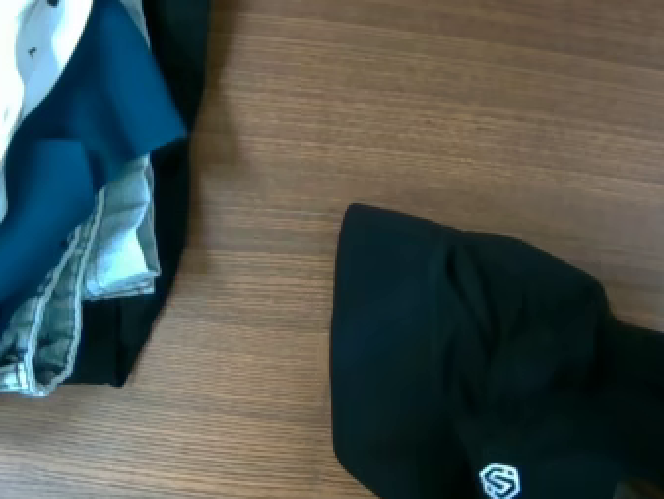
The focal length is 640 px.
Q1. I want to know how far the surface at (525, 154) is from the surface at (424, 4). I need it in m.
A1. 0.107 metres

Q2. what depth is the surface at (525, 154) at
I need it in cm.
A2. 38.9 centimetres

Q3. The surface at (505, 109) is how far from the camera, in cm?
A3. 39.1 centimetres

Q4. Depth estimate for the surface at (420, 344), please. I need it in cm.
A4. 35.1 centimetres

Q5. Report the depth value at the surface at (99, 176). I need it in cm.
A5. 28.5 centimetres

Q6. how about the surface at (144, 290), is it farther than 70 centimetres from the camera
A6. no

